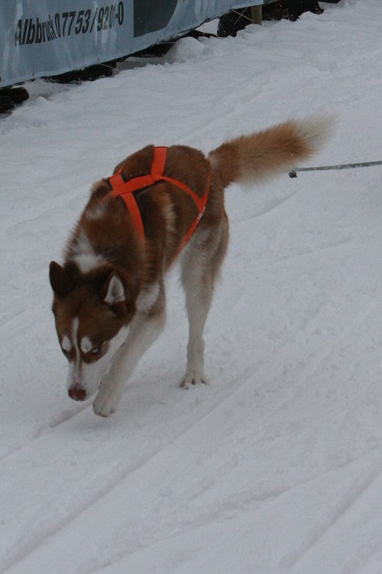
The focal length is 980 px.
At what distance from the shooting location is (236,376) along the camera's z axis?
472 cm

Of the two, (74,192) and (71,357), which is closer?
(71,357)

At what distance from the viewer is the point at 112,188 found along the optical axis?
4414mm

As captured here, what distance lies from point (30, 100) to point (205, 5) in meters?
3.40

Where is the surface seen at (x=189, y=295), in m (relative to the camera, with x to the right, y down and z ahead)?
(-0.01, 0.04, 4.82)

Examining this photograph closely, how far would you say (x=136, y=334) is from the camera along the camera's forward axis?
4.31 m

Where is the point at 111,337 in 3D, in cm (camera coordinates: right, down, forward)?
(-33, 21, 406)

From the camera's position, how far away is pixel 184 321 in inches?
216

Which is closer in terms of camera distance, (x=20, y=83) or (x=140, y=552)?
(x=140, y=552)

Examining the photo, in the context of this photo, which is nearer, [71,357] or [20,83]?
[71,357]

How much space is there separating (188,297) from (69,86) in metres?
6.27

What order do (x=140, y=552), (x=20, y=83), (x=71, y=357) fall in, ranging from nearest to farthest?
1. (x=140, y=552)
2. (x=71, y=357)
3. (x=20, y=83)

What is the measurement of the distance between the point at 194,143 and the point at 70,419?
14.8ft

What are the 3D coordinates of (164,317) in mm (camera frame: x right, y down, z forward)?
(-119, 139, 4431)

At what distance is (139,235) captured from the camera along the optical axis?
4.21 meters

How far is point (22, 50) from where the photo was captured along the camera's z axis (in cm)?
914

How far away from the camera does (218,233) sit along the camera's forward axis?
4889 millimetres

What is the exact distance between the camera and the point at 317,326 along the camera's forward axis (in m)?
5.19

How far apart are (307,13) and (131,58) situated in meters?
3.95

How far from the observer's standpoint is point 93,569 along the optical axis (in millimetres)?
3093

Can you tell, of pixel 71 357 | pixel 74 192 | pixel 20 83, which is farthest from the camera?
pixel 20 83

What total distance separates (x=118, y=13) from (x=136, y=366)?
672 cm

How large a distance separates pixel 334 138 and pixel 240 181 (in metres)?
3.66
